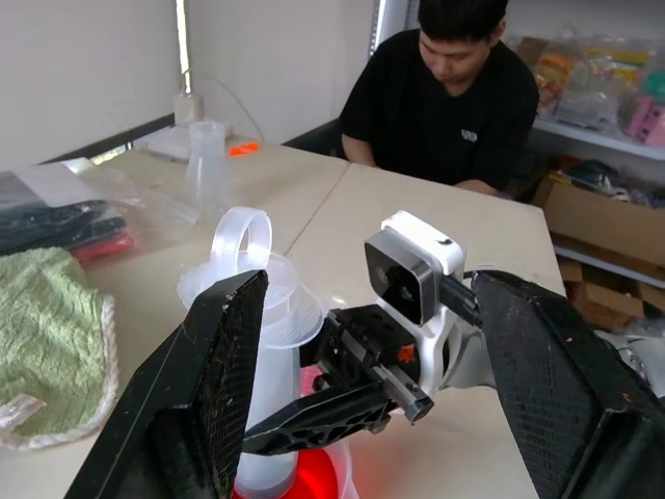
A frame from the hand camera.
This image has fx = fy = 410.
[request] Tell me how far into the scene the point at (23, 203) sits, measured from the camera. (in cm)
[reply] 44.0
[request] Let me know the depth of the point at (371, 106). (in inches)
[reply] 41.8
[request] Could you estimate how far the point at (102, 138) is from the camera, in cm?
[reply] 91.8
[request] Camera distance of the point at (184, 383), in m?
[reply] 0.061
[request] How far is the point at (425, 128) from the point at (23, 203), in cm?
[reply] 87.3
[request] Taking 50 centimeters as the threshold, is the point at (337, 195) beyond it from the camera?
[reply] Yes.
